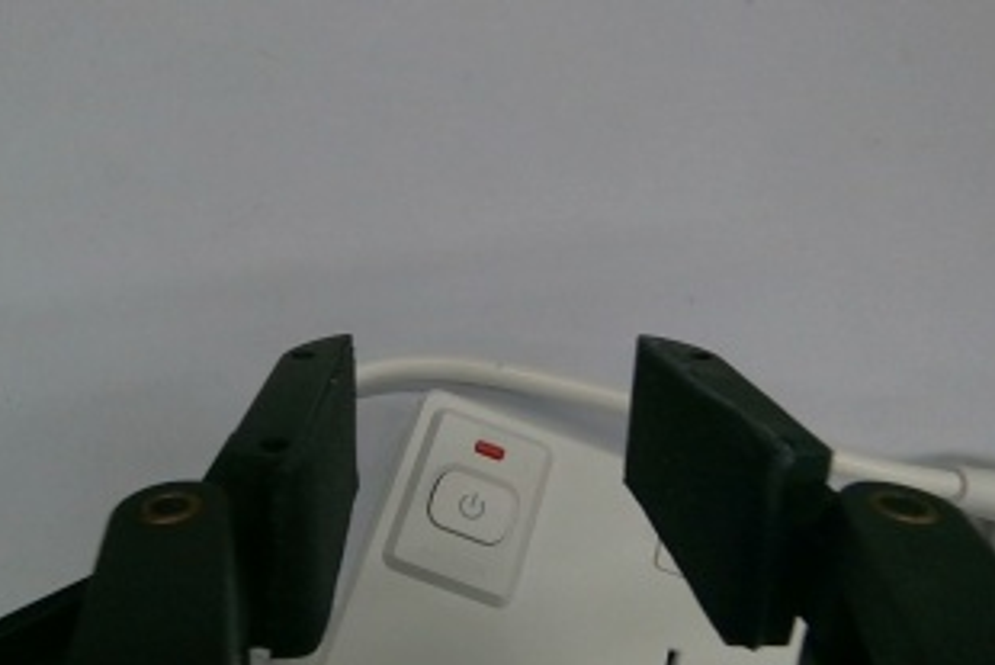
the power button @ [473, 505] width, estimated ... 2 cm
